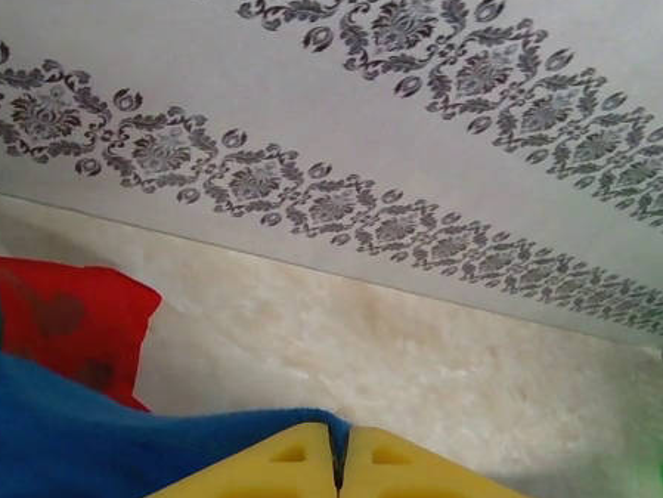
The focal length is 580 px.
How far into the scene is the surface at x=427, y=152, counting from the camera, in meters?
Close to 0.355 meters.
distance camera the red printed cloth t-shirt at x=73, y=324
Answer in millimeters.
About 240 millimeters from the camera.
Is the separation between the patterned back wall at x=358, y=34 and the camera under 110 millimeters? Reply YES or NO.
NO
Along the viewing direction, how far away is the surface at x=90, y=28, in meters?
It's about 0.247 meters away.
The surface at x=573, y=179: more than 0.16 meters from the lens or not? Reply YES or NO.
YES
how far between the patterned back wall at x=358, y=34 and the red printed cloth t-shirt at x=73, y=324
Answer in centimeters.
approx 18.1 centimeters
